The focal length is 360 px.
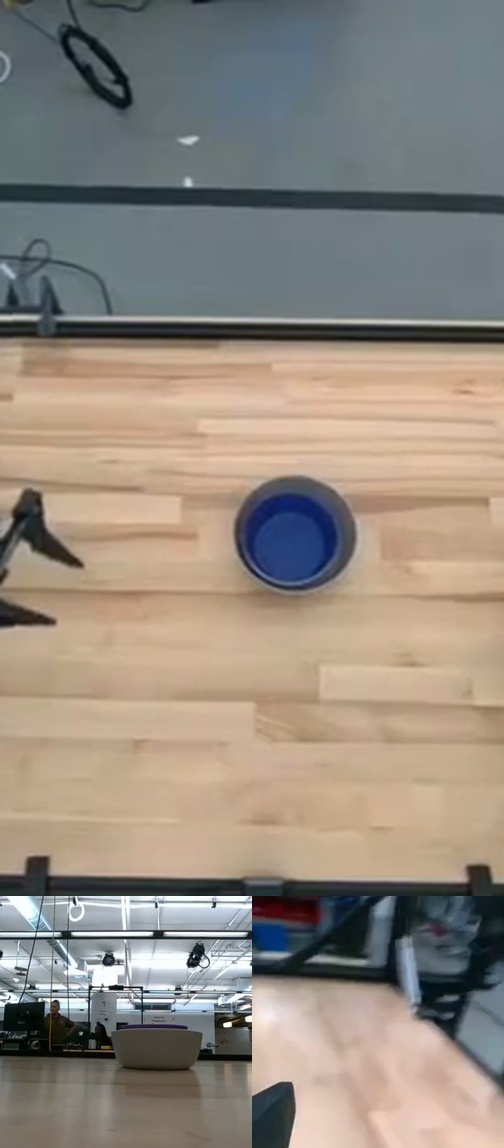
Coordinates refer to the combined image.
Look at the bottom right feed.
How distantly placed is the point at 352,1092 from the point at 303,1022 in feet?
0.683

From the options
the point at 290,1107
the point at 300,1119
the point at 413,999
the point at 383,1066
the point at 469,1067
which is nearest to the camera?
the point at 290,1107

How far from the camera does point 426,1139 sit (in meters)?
0.378

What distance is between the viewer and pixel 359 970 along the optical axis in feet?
2.787

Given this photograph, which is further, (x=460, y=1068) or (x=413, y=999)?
(x=413, y=999)

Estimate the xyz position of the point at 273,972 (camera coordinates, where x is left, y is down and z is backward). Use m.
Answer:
(0.224, -0.106, -0.778)

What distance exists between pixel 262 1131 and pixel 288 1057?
41.4 cm

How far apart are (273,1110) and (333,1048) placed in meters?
0.448

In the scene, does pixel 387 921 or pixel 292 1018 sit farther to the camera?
pixel 387 921

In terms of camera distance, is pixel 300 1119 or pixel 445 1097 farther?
pixel 445 1097

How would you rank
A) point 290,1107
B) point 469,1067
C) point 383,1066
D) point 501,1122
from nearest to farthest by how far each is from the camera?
1. point 290,1107
2. point 501,1122
3. point 383,1066
4. point 469,1067

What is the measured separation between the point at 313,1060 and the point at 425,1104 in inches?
6.34

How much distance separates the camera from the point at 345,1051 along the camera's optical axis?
531 millimetres

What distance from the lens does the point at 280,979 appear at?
0.794 m

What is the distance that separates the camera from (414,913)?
2.583 feet

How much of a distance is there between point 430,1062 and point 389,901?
15.70 inches

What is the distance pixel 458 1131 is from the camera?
0.400m

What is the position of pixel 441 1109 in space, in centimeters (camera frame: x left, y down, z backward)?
(-7.6, 10.6, -43.4)

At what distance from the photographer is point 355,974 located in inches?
33.40

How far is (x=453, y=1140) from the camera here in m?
0.384

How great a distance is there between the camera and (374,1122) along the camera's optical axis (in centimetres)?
38.8

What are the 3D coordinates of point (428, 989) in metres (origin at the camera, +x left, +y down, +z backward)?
(-0.122, -0.078, -0.876)

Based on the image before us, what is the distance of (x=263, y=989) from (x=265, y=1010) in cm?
11.4
